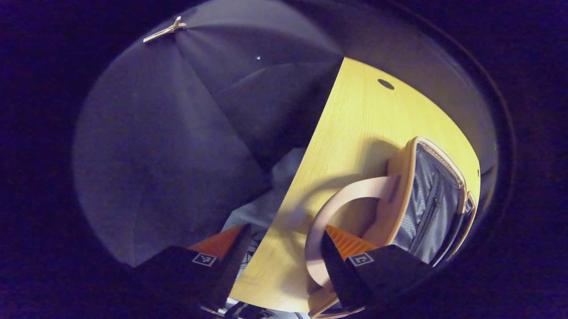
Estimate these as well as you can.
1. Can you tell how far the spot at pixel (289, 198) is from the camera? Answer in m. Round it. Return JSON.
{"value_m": 0.18}
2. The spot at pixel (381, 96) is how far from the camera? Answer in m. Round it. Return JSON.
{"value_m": 0.25}
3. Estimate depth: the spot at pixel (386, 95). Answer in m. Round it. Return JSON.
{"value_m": 0.26}
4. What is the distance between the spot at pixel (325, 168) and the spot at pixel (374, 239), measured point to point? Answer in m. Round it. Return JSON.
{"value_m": 0.13}
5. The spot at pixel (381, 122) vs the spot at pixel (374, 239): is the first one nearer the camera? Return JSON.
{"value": false}
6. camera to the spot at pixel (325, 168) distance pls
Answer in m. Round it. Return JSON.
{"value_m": 0.19}
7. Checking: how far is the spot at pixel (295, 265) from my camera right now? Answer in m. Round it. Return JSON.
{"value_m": 0.14}
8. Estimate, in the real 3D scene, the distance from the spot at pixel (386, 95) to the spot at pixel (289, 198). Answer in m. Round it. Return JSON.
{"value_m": 0.37}
